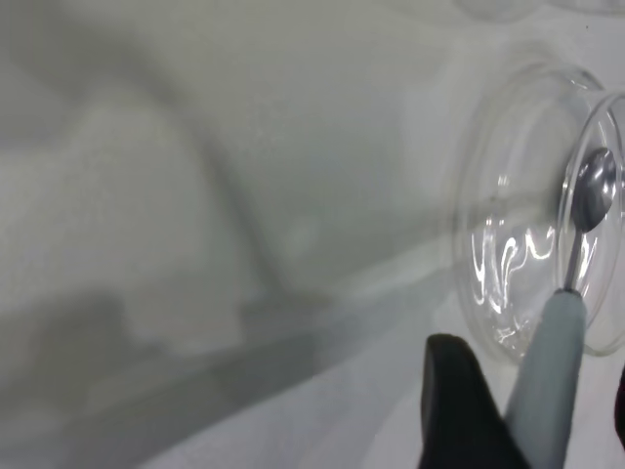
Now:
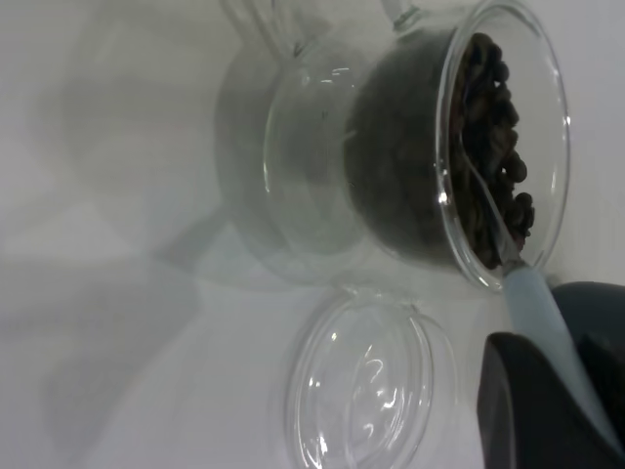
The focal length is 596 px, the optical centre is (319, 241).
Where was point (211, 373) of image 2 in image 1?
[374, 155]
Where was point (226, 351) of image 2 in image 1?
[389, 122]
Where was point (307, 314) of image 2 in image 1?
[482, 72]
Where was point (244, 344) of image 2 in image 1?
[411, 113]
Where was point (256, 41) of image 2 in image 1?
out of view
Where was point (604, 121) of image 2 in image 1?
out of view
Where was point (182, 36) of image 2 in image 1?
out of view
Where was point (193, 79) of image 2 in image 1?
out of view
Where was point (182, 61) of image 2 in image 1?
out of view
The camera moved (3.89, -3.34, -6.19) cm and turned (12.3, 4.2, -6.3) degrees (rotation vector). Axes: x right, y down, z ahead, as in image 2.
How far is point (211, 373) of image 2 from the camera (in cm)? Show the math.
Same point in image 1: (374, 155)
Lens distortion: small
Corrected for the turn = (374, 155) rotated by (-12.3, -4.2, 6.3) degrees = (332, 288)
Disparity in x = 332 - 211 = 121 px
Pixels from centre = 332 - 319 = 13 px
Depth = (focal length · move right - pixels from centre · move ahead) / disparity = (596 · 3.89 - 13 · (-6.19)) / 121 = (2318.44 - (-80.47)) / 121 = 2398.91 / 121 = 19.8 cm
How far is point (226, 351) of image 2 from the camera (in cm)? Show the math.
Same point in image 1: (389, 122)
Lens distortion: small
Corrected for the turn = (389, 122) rotated by (-12.3, -4.2, 6.3) degrees = (349, 257)
Disparity in x = 349 - 226 = 123 px
Pixels from centre = 349 - 319 = 30 px
Depth = (focal length · move right - pixels from centre · move ahead) / disparity = (596 · 3.89 - 30 · (-6.19)) / 123 = (2318.44 - (-185.7)) / 123 = 2504.14 / 123 = 20.4 cm
